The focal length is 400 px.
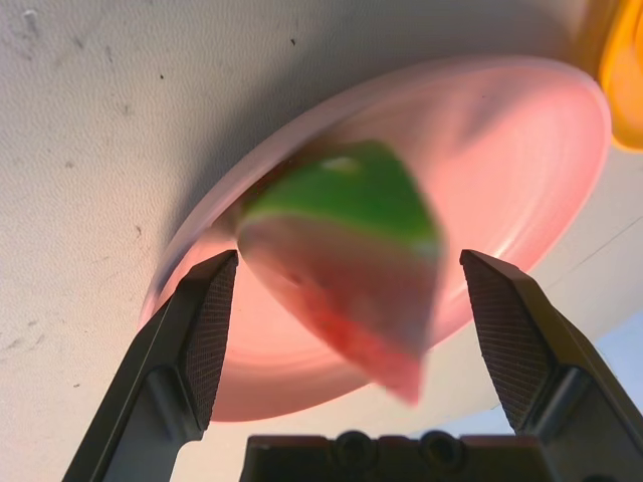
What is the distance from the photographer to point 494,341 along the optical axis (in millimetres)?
106

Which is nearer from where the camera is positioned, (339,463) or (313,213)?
(339,463)

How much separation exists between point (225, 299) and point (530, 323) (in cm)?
7.8

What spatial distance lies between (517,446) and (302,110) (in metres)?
0.092

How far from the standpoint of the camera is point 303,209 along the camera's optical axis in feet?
0.365

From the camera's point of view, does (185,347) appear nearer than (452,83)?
Yes

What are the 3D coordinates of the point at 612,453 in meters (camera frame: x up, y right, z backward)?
(-0.038, 0.052, -0.069)

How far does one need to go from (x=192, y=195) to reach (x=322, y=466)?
81 mm

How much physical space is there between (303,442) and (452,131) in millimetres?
105

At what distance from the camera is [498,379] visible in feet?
0.340

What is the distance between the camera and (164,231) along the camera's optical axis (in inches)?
4.71

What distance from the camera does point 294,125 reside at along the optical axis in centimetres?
11.0

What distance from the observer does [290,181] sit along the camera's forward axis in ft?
0.370

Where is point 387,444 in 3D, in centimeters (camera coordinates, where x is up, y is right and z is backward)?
(-3.3, 1.2, -6.4)

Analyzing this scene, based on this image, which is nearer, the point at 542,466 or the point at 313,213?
the point at 542,466

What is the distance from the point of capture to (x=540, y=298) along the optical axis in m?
0.094

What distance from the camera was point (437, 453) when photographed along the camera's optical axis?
0.210 ft

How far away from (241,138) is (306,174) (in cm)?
2.1

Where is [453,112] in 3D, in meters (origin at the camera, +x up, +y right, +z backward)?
(0.040, 0.043, -0.122)

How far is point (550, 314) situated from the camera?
0.089 meters
